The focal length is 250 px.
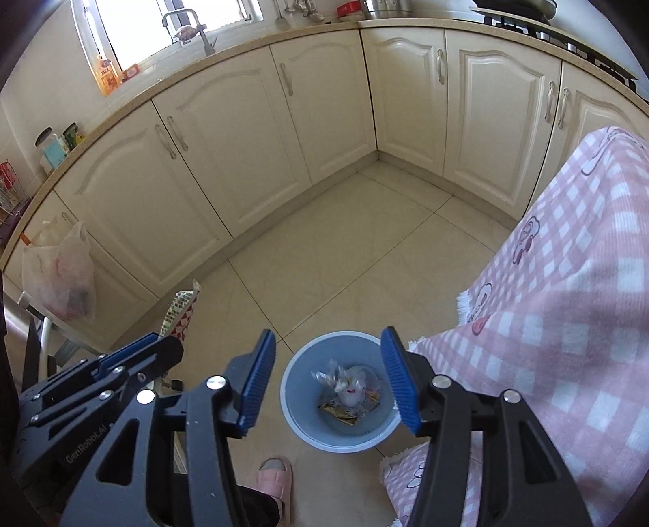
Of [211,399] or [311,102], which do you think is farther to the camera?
[311,102]

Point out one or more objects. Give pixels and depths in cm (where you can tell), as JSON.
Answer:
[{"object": "plastic bag", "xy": [56, 275]}, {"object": "light blue bin", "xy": [296, 421], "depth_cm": 41.9}, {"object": "pink checked tablecloth", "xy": [568, 283]}]

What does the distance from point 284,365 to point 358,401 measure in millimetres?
274

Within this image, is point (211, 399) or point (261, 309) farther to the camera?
point (261, 309)

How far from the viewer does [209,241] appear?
0.94 meters

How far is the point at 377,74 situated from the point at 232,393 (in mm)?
1210

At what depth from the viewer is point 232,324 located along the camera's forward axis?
0.86m

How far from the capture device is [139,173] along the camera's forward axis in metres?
0.59

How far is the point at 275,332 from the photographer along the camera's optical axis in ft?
2.68

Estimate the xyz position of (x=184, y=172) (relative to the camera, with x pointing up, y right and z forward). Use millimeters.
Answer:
(336, -484, 700)

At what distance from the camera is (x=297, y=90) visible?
75.8 cm

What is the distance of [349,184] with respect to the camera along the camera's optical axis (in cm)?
118.7

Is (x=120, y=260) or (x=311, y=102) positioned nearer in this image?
(x=120, y=260)

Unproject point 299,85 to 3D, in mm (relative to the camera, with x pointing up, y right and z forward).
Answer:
(696, -104, 747)

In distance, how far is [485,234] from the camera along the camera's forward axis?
86.8 centimetres

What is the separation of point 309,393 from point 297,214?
803 millimetres

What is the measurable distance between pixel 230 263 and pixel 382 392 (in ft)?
2.64

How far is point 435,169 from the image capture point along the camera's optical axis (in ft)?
3.27
